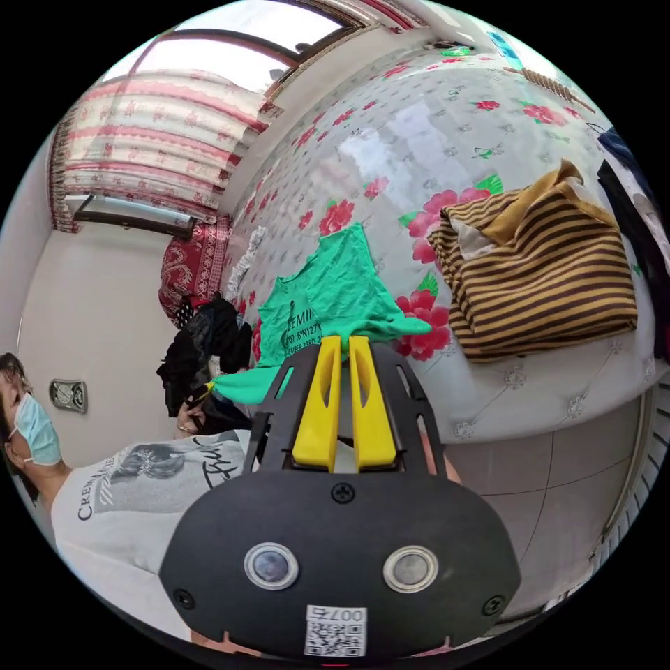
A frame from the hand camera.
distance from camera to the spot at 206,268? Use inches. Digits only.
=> 60.4
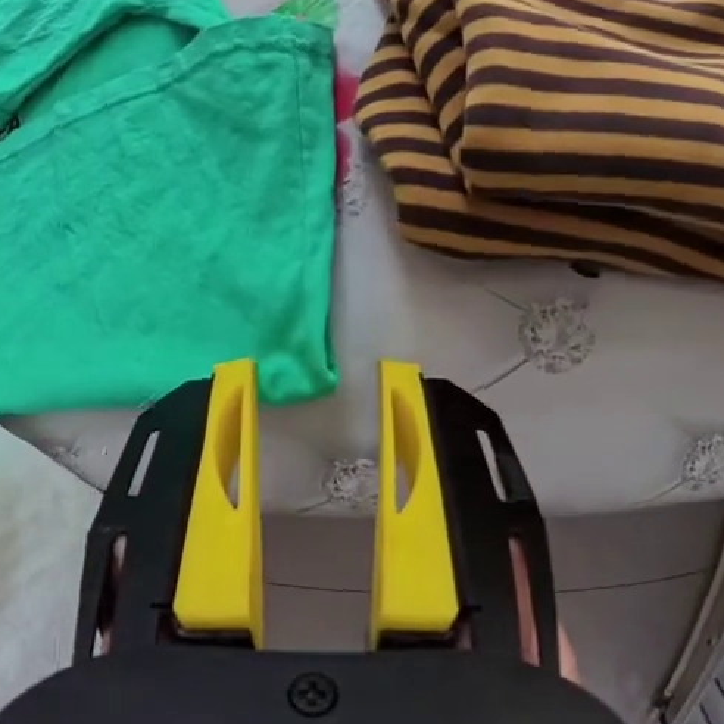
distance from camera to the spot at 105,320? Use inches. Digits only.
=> 7.5
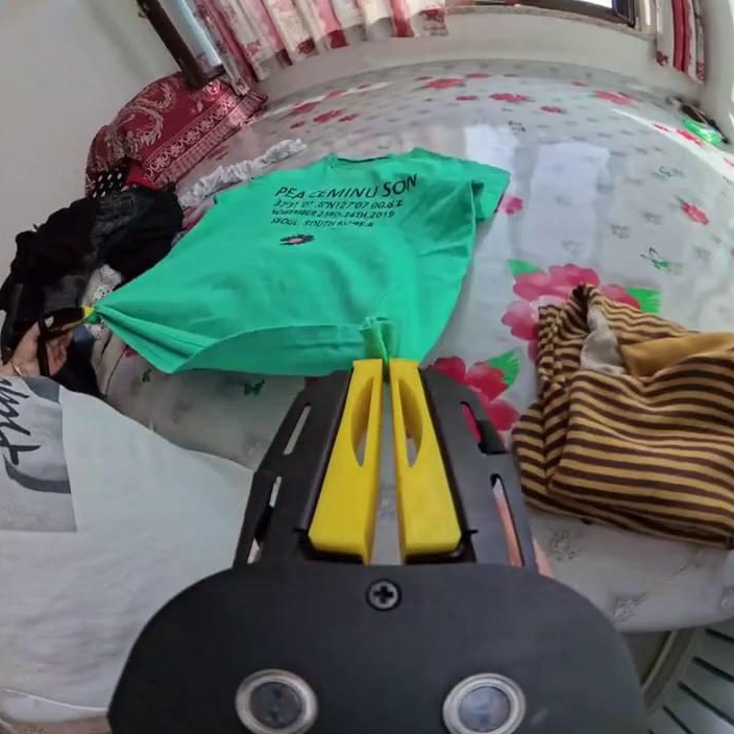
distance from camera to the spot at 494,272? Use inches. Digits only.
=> 15.2
